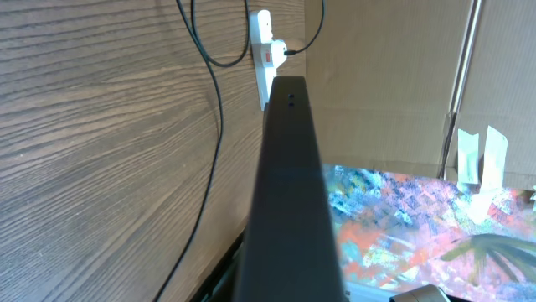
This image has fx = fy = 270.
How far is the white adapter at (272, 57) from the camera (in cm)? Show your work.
True size ≈ 6.7 cm
Edges: (253, 61), (286, 56)
Size in pixels = sqrt((286 - 253)^2 + (61 - 56)^2) = 33 px
Depth = focal length * true size / size in pixels = 270 * 6.7 / 33 = 54.8 cm
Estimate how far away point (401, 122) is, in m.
0.838
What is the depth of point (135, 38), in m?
0.308
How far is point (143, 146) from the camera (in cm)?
33.4
